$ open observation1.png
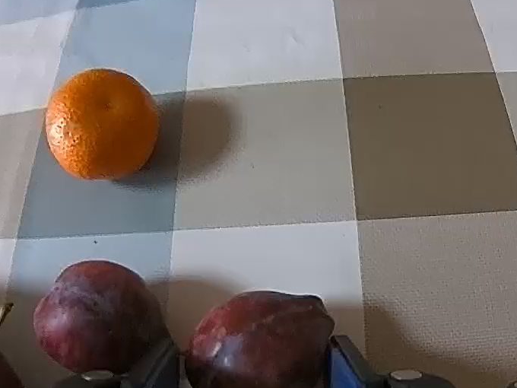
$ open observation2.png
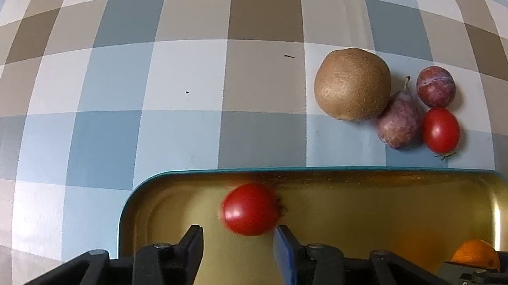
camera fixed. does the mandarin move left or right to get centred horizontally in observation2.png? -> left
